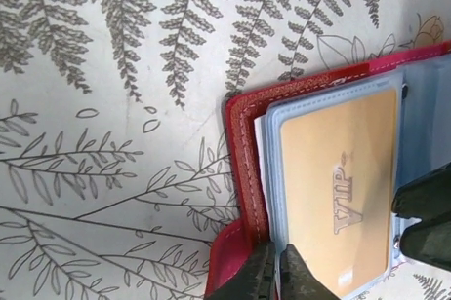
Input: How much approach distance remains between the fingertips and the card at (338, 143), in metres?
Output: About 0.031 m.
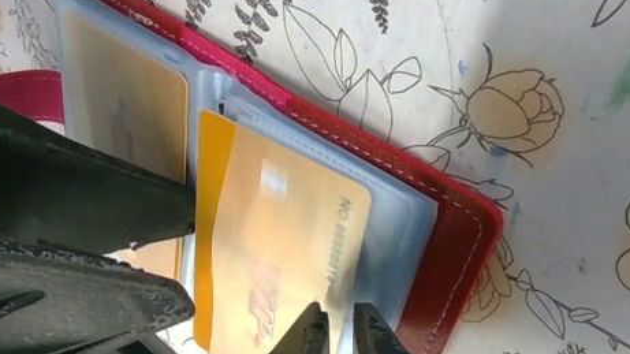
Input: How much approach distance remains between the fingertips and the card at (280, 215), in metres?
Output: About 0.021 m.
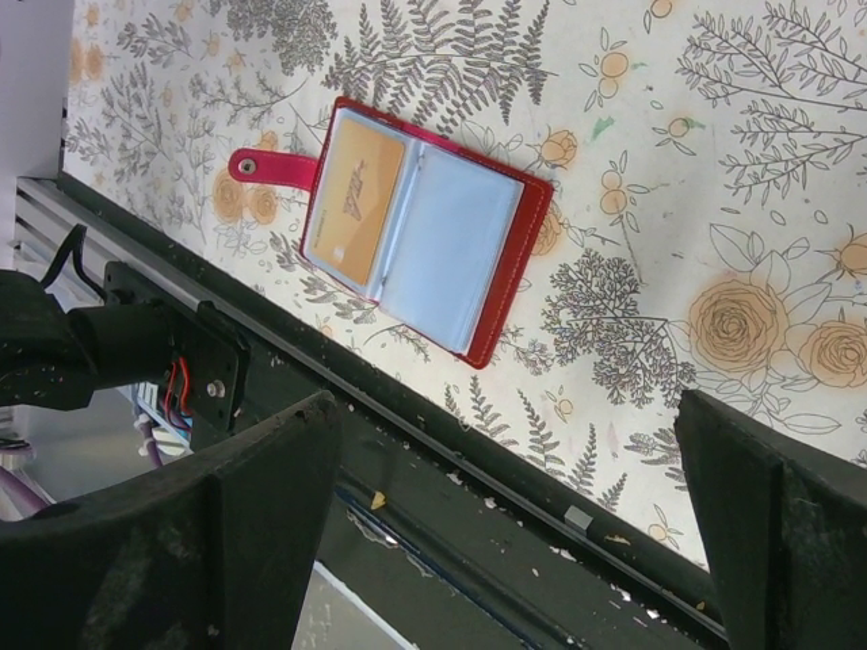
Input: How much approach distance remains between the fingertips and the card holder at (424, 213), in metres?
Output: About 0.168 m.
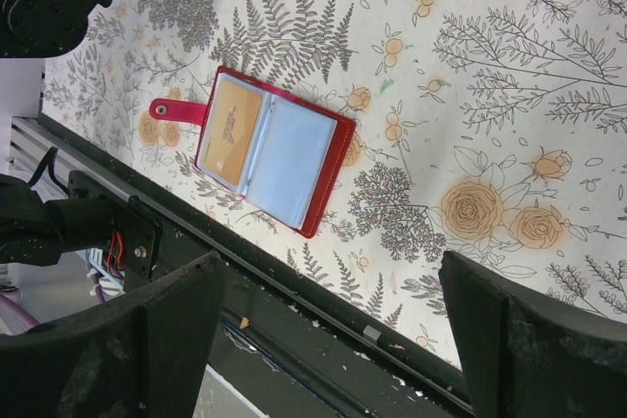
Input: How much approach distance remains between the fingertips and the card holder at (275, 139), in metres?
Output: About 0.169 m.
